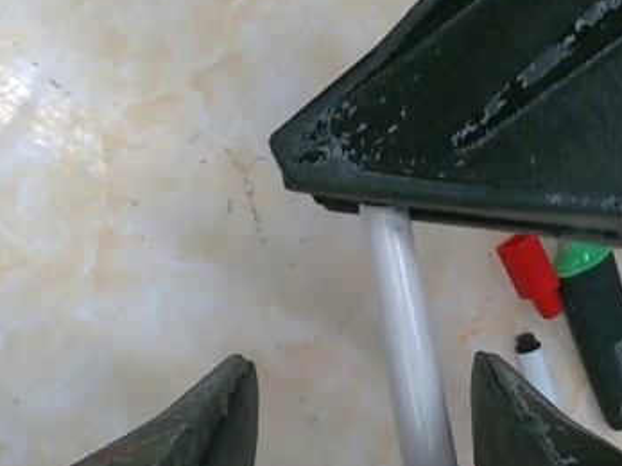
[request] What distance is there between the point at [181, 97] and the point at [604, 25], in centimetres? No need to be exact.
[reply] About 15 cm
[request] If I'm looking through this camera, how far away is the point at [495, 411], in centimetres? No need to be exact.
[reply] About 12 cm
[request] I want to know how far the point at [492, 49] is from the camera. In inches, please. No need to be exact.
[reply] About 5 in
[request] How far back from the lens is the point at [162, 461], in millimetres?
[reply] About 93 mm
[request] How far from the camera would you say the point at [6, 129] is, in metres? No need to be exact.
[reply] About 0.23 m
